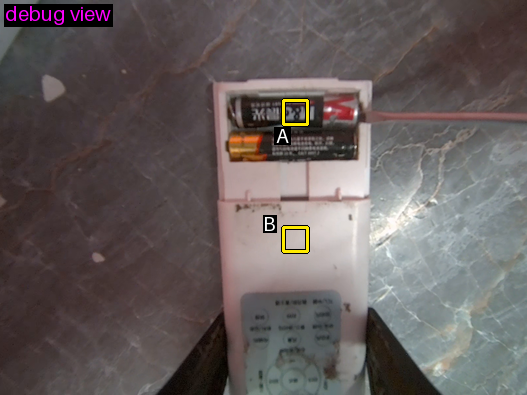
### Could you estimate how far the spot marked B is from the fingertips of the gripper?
Around 4 cm to the spot marked B.

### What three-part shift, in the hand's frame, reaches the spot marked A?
The fingertips need to go 0 cm to the right, 8 cm up and 2 cm forward.

